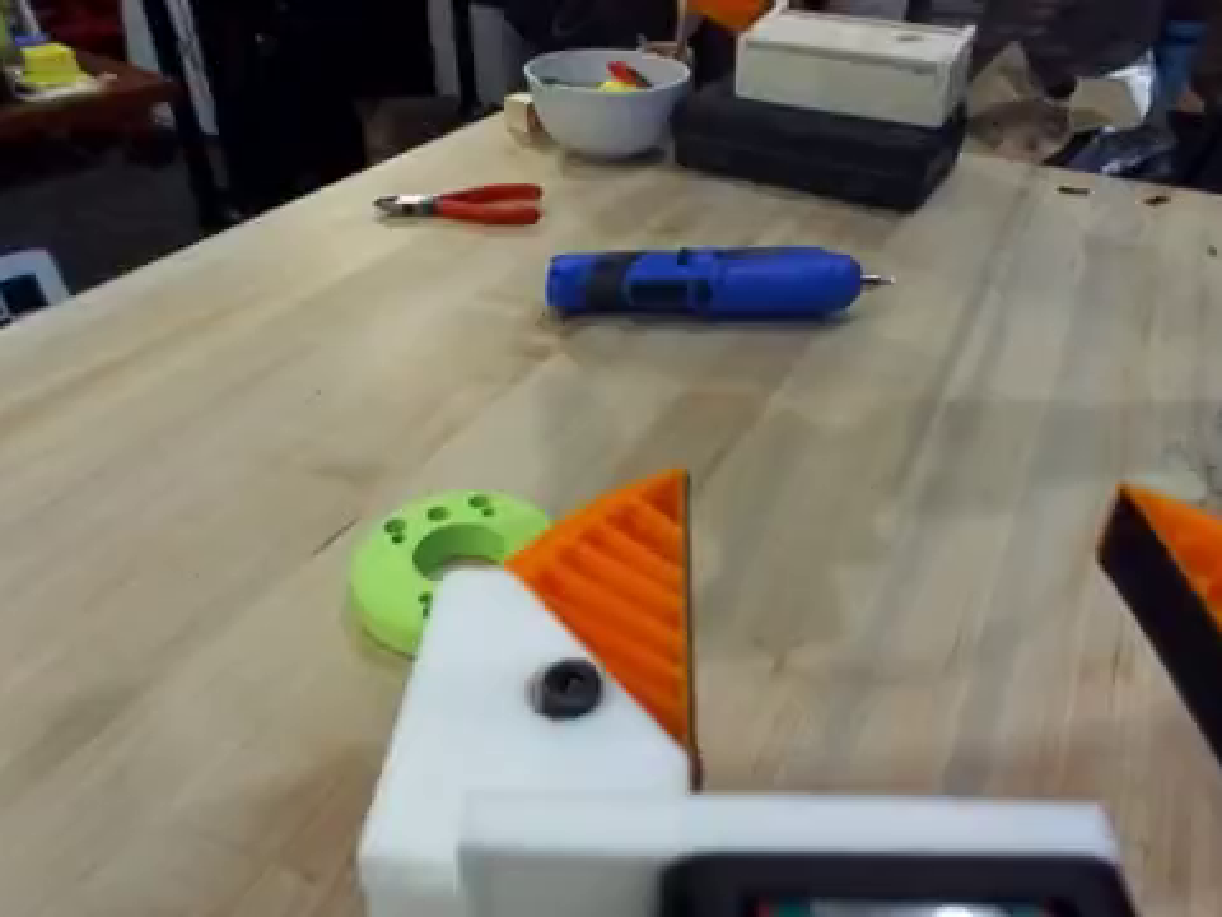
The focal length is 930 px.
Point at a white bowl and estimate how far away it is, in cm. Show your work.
Location: (604, 126)
Endpoints: (535, 103), (675, 103)
Size in pixels = 675 - 535 = 140 px
Actual size: about 12.4 cm
Depth = focal length * actual size / size in pixels = 930 * 12.4 / 140 = 82.4 cm
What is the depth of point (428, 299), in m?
0.63
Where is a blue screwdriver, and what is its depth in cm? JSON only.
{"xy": [719, 284], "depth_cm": 58.9}
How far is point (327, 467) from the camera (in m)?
0.47
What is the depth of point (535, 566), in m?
0.16
